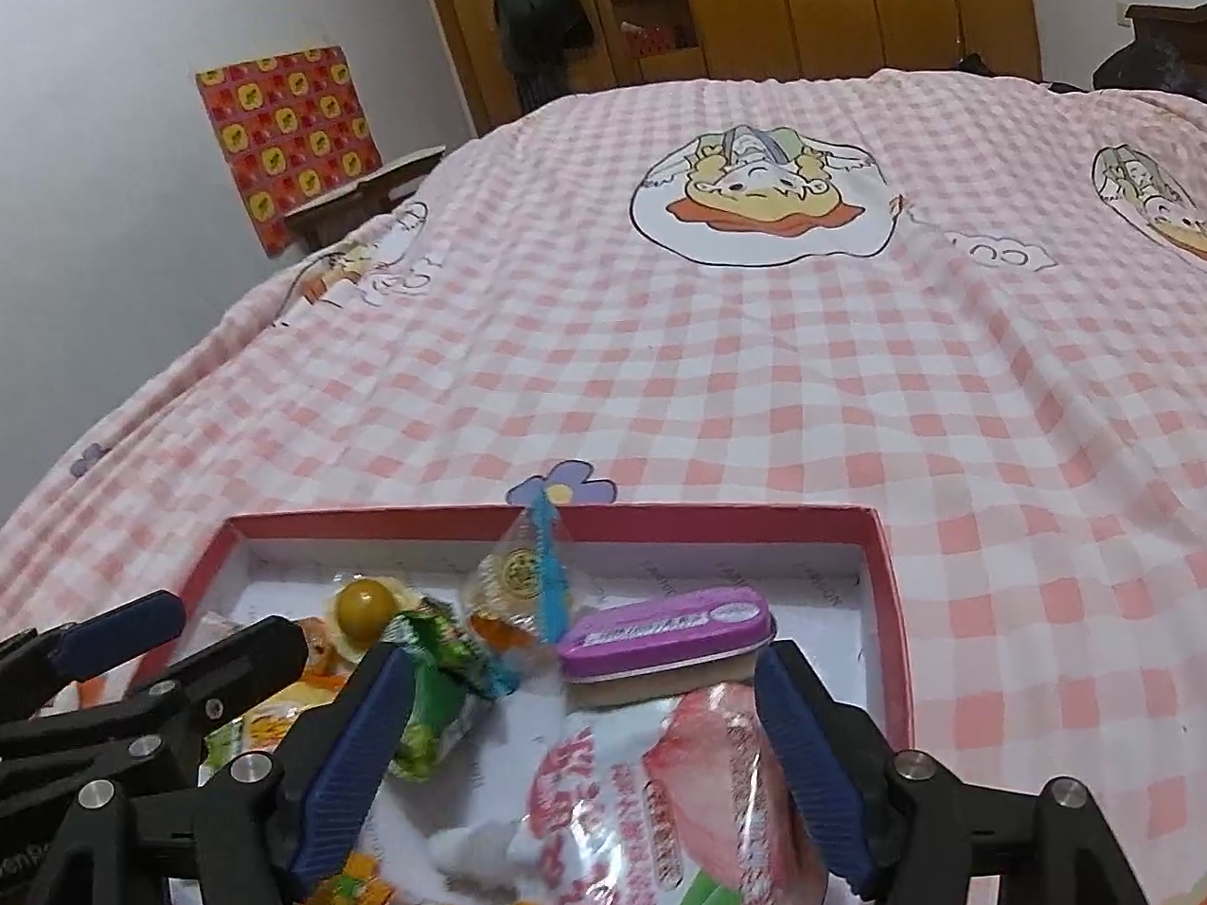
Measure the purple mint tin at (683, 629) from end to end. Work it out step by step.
Actual span ≈ 5.4 cm
Edges: (558, 654), (770, 612)
Span in the image = sqrt((770 - 558)^2 + (654 - 612)^2) = 216 px
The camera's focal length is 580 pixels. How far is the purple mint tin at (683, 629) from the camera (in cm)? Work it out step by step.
Distance from the camera = focal length * actual span / span in the image = 580 * 5.4 / 216 = 14.5 cm
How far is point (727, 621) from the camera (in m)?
0.139
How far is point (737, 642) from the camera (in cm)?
13.6
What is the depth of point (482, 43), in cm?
252.9
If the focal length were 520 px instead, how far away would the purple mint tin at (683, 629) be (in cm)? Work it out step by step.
Distance from the camera = focal length * actual span / span in the image = 520 * 5.4 / 216 = 13.0 cm
